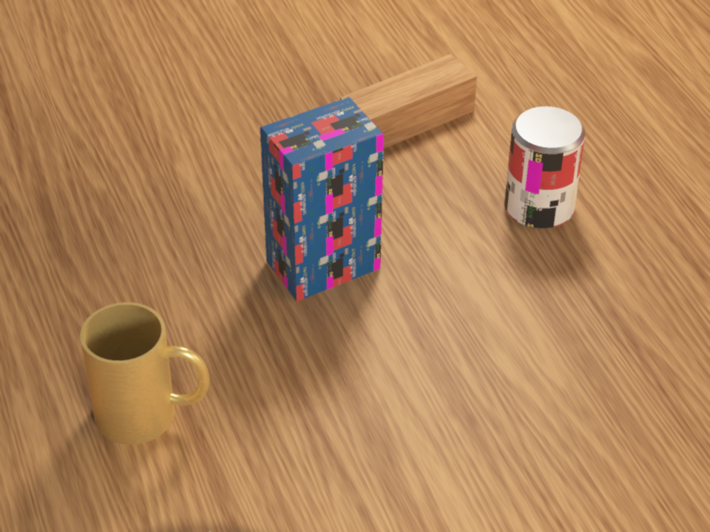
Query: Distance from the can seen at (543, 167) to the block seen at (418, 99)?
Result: 20 centimeters
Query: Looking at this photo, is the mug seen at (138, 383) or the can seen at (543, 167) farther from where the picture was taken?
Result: the can
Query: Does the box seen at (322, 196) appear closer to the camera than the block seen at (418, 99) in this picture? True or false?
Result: true
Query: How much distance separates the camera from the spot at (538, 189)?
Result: 151 centimeters
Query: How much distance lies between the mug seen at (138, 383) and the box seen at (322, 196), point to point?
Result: 25 centimeters
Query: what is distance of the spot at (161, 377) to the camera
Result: 131 centimeters
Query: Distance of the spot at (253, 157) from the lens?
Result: 163 centimeters
